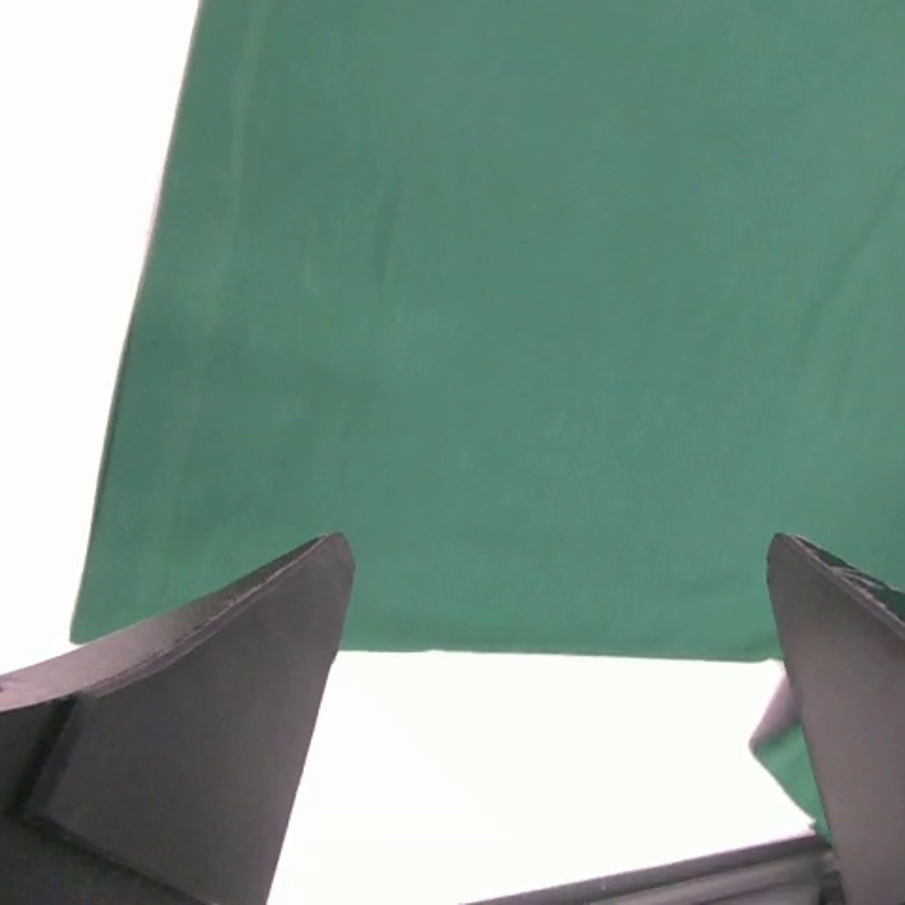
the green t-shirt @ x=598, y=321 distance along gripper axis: 7.4 inches.
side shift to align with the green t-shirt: 0.9 inches to the right.
